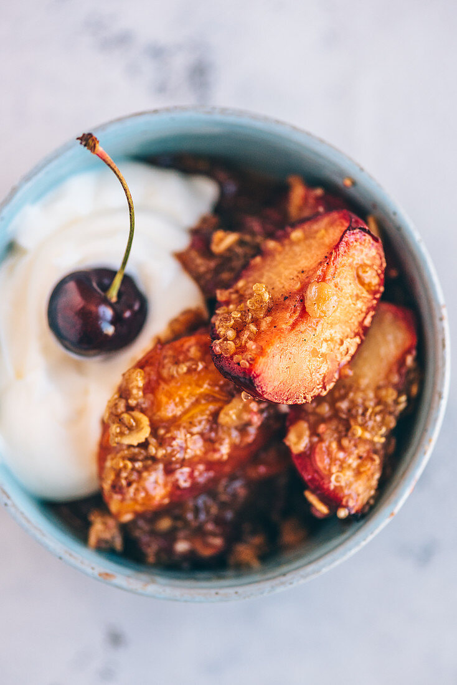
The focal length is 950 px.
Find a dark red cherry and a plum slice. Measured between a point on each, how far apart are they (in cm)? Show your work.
Dark red cherry: at (99, 295), depth ≈ 22.7 cm
Plum slice: at (357, 417), depth ≈ 22.5 cm
Offset in the image plane ≈ 6.8 cm
Depth offset = 22.7 - 22.5 = 0.2 cm
Straight-line distance = √(offset in the image plane² + depth offset²) = √(6.8² + 0.2²) = 6.8 cm
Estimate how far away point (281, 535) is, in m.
0.252
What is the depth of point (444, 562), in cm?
28.0
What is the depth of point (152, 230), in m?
0.244
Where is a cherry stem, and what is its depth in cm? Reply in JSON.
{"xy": [109, 162], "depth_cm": 21.8}
